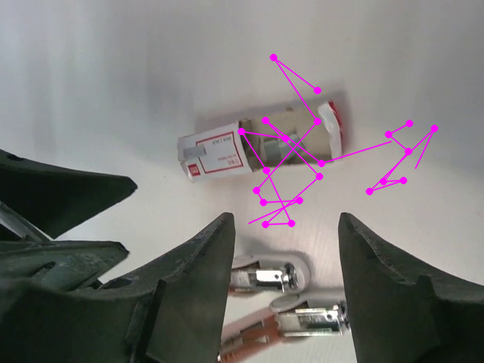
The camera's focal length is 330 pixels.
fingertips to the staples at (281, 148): 0.09 metres
